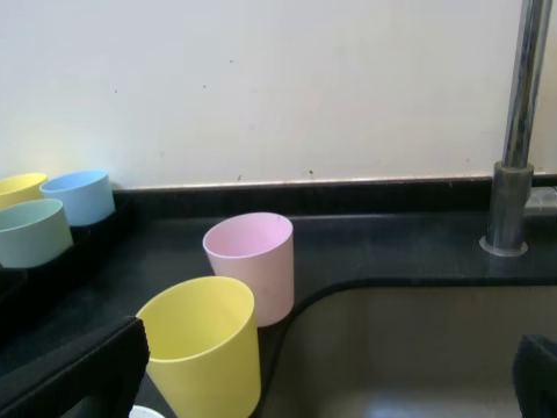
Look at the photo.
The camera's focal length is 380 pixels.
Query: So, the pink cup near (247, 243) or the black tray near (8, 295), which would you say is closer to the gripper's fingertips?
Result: pink cup
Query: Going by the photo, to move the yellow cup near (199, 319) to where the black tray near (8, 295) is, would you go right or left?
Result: left
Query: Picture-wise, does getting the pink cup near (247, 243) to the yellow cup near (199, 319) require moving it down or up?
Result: down
